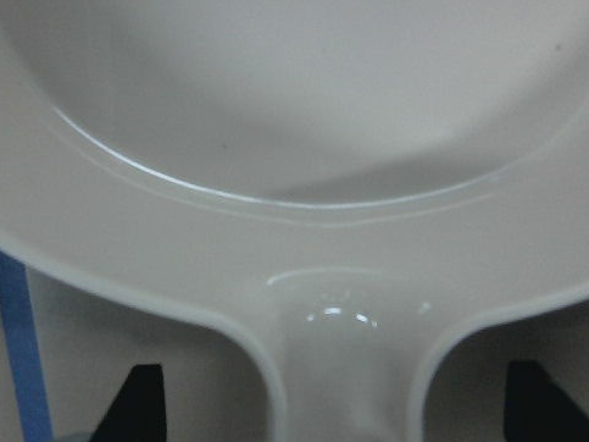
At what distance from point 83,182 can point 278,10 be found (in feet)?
0.23

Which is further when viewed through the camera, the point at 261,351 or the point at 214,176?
the point at 214,176

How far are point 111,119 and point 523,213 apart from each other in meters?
0.12

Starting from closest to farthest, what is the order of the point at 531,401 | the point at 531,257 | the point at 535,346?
the point at 531,401
the point at 531,257
the point at 535,346

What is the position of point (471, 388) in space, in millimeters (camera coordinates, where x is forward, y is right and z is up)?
(188, 58, -55)

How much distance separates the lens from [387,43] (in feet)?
0.54

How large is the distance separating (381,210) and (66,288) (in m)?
0.10

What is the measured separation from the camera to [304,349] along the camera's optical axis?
145mm

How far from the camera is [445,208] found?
0.17 metres

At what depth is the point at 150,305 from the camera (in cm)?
12.8

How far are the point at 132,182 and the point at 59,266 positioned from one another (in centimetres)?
5.0

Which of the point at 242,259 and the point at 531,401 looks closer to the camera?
the point at 531,401

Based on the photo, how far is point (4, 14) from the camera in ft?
0.49

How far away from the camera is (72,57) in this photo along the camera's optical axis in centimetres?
15.9

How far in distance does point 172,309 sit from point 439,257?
0.08m

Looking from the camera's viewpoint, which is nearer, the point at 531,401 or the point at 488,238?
the point at 531,401

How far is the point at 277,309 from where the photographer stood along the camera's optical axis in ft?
0.49

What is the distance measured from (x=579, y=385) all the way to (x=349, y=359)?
0.311 ft

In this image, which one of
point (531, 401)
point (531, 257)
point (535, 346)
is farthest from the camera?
point (535, 346)

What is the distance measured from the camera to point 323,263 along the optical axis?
0.524ft

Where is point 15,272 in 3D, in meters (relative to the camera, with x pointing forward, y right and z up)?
(0.175, -0.086, -0.016)

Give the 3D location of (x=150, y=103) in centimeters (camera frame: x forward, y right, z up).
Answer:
(16.4, -4.1, 3.4)

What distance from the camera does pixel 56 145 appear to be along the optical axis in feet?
0.50
